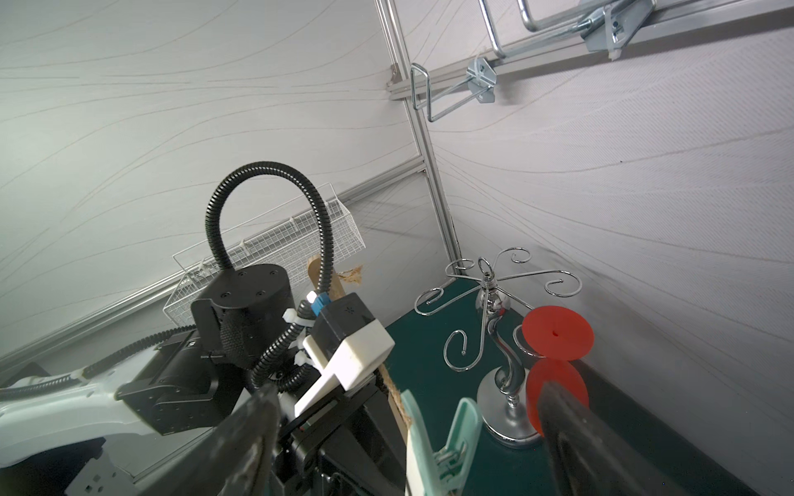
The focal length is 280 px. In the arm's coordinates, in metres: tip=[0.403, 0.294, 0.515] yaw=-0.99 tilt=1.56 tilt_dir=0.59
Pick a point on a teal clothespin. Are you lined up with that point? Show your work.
Teal clothespin: pixel (436, 470)
Going straight down, the gripper lands at: (441, 488)
Error right in the image: about -0.001 m
Error up in the image: about 0.006 m
Image right, in the arm's axes = (cos(yaw), sin(yaw)) = (cos(-0.99), sin(-0.99)) = (0.549, -0.836)
Image up, in the arm's axes = (-sin(yaw), cos(yaw)) = (0.836, 0.549)
Move = error right * image right + error up * image up = -0.001 * (0.549, -0.836) + 0.006 * (0.836, 0.549) = (0.004, 0.004) m
Target = tip + move = (0.403, 0.294) + (0.004, 0.004) = (0.407, 0.298) m
Length of the move = sqrt(0.004^2 + 0.004^2) = 0.006 m
Lined up (within 0.02 m)? 0.006 < 0.02, so yes
